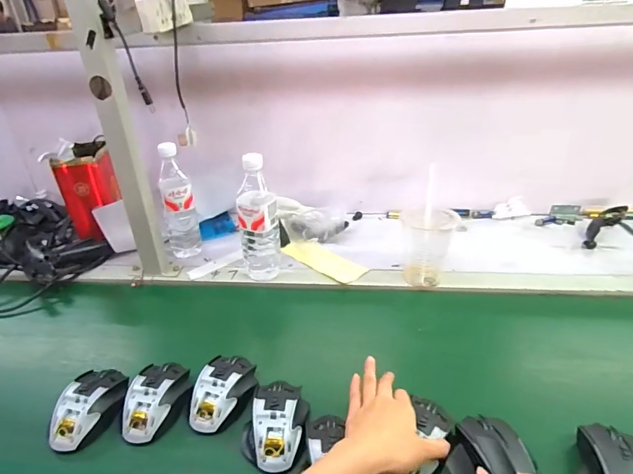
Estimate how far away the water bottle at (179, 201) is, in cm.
82.1
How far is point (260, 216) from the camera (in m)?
0.706
